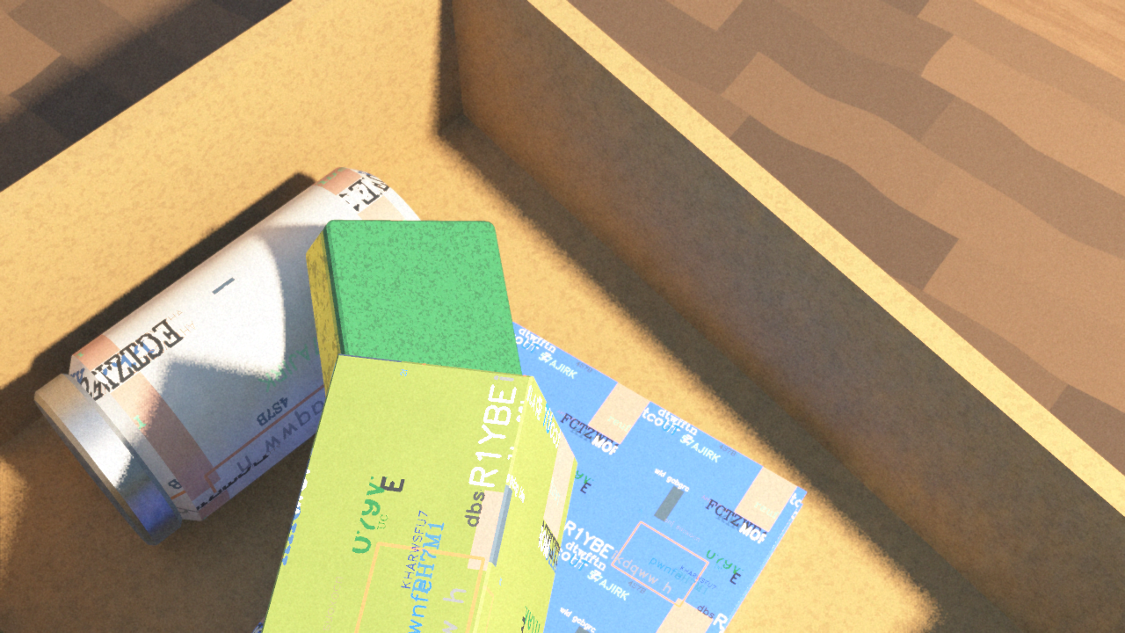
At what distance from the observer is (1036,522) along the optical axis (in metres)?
0.514

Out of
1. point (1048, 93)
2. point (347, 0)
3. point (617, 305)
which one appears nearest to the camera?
point (347, 0)

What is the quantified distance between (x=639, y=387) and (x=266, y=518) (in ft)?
0.507

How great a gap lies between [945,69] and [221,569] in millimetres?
384

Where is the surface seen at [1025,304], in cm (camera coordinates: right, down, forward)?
(19.1, -0.5, 64.2)

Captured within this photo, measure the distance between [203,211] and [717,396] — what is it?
21.4 cm

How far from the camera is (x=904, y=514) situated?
0.589m

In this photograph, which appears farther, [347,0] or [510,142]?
[510,142]

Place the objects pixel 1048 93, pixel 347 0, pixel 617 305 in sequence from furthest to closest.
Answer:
pixel 1048 93, pixel 617 305, pixel 347 0

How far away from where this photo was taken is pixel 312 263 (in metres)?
0.545

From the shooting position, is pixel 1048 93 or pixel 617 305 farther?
pixel 1048 93

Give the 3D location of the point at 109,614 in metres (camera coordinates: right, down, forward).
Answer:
(-0.169, 0.111, 0.578)

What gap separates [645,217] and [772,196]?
8.8 cm

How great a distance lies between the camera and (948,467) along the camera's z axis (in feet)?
1.764

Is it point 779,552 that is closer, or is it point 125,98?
point 779,552

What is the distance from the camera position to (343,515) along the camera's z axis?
1.398ft

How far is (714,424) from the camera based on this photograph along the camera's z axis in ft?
2.014

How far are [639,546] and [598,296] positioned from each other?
0.379 ft

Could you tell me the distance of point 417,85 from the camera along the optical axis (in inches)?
25.44

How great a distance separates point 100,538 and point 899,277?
1.108 feet

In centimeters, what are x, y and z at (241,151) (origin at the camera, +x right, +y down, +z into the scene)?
(-12.2, -6.3, 59.1)

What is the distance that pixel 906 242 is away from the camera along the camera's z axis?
65.8 cm

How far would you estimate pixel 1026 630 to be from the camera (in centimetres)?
57.0
